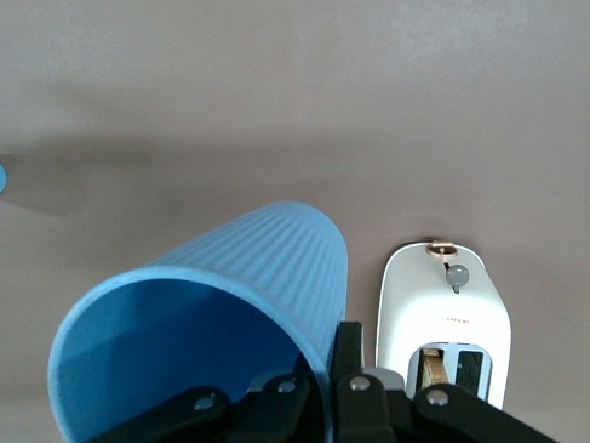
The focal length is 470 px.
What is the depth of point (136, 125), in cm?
60.8
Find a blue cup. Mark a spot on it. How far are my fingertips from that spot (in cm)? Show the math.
Where the fingertips would meet: pixel (334, 346), depth ≈ 16.4 cm
Blue cup: pixel (223, 313), depth ≈ 20.8 cm
Forward = object depth - fingertip depth = 20.8 - 16.4 = 4.4 cm
Right of the fingertips ≈ -5.2 cm
Down from the fingertips ≈ 0.2 cm
Distance = sqrt(forward^2 + right^2 + down^2) = sqrt(4.4^2 + (-5.2)^2 + 0.2^2) = 6.8 cm
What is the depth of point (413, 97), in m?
0.592
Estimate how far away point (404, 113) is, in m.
0.597
